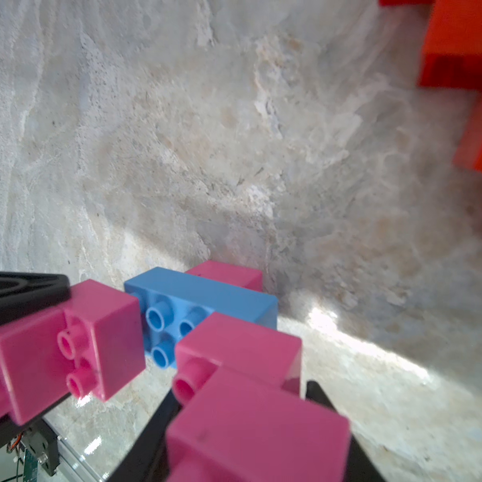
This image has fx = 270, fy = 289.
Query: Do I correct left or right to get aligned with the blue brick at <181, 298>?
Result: left
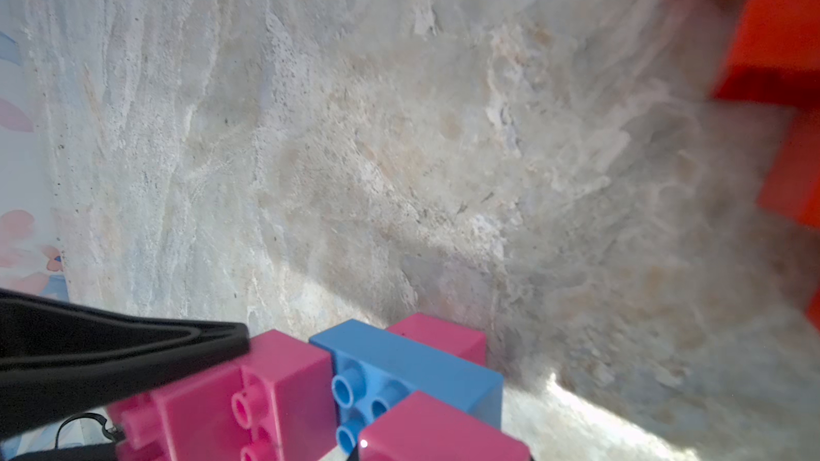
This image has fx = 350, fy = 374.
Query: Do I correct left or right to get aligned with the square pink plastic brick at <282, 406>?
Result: left
